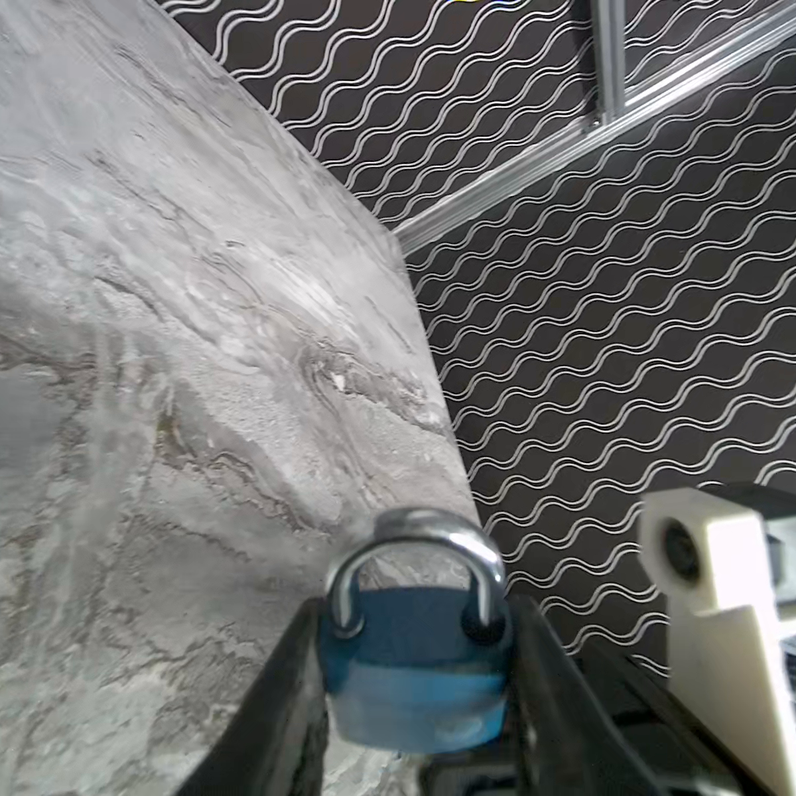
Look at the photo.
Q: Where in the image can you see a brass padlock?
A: This image doesn't seem to have a brass padlock in it.
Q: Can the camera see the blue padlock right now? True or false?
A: True.
